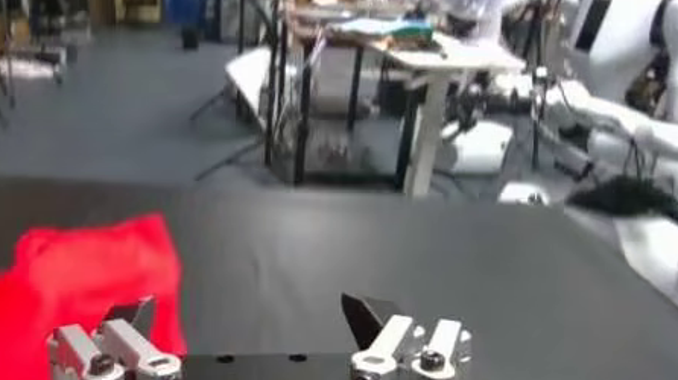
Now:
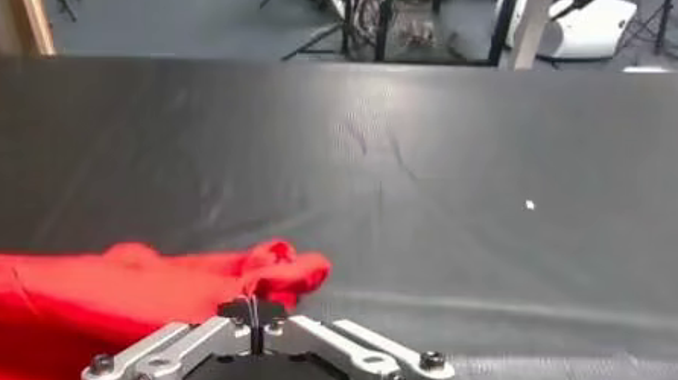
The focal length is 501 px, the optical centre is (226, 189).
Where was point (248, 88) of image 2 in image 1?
[155, 211]
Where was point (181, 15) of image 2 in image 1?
[113, 125]
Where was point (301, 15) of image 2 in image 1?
[229, 128]
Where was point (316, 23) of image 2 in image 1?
[243, 136]
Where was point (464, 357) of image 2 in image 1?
out of view
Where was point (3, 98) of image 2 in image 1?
out of view
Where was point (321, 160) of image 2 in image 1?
[216, 282]
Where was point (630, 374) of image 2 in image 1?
out of view
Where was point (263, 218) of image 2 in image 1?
hidden
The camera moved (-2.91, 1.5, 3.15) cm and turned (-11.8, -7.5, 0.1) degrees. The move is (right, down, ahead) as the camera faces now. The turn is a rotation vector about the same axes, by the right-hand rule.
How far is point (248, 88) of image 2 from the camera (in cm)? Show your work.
Same point in image 1: (155, 211)
Lens distortion: small
Corrected for the turn = (155, 211) rotated by (11.8, 7.5, -0.1) degrees = (221, 107)
Disparity in x = 221 - 248 = -27 px
Pixels from centre = 221 - 226 = -5 px
Depth = (focal length × move right - pixels from centre × move ahead) / disparity = (501 × (-2.91) - (-5) × 3.15) / (-27) = (-1457.91 - (-15.75)) / (-27) = -1442.16 / (-27) = 53.4 cm
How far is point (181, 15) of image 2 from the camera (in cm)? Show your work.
Same point in image 1: (113, 125)
Lens distortion: small
Corrected for the turn = (113, 125) rotated by (11.8, 7.5, -0.1) degrees = (177, 18)
Disparity in x = 177 - 181 = -4 px, too small to triangulate
Depth by eye ≈ 324.8 cm
